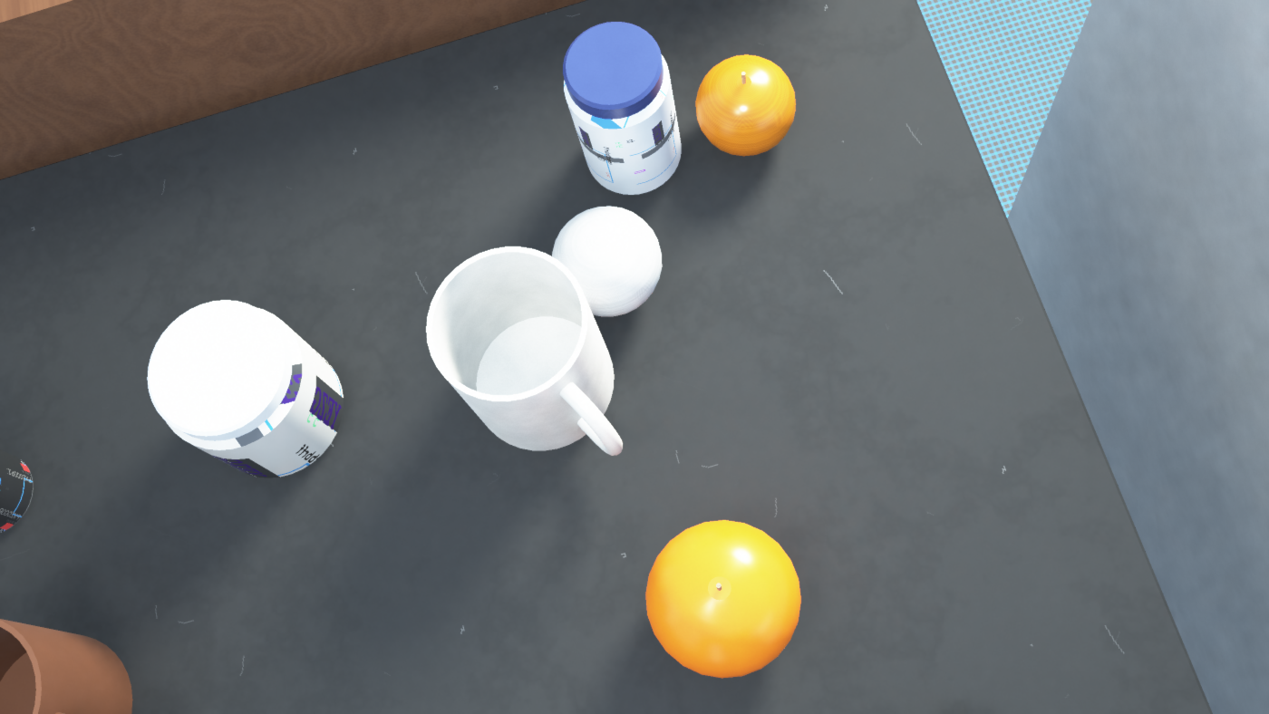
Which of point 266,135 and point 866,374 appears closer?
point 866,374

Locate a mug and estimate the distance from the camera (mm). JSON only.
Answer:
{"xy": [520, 346], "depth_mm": 791}

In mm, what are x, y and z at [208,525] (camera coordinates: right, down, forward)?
(-262, 104, 782)

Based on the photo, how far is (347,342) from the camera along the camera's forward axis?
2.657 ft

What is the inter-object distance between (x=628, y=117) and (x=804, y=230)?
14.3cm

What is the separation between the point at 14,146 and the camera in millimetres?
877

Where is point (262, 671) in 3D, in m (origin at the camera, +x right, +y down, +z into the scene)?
(-0.219, 0.186, 0.750)

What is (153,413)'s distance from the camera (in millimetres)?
810

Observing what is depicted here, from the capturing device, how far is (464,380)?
75.3 cm

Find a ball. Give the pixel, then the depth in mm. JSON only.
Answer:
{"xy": [610, 258], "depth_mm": 737}

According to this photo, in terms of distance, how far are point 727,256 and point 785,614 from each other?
239 millimetres

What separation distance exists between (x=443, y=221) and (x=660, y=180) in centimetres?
14.4

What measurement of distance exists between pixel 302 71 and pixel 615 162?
26.1 centimetres

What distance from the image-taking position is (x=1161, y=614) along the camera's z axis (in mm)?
703

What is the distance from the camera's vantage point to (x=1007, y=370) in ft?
2.479

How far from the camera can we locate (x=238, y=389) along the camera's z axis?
703 mm

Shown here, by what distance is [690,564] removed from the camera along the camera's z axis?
2.189 feet

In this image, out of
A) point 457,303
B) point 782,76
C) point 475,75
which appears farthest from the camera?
point 475,75
